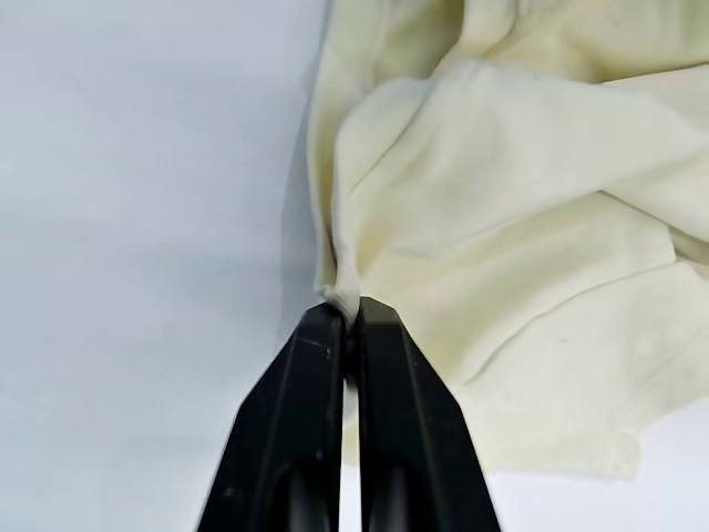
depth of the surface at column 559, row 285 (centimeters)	13.8
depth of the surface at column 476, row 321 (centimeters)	13.1
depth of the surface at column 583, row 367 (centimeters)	15.4
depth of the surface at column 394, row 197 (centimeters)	10.5
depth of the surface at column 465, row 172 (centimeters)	10.6
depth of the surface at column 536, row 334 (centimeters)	14.3
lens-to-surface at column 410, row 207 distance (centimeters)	10.5
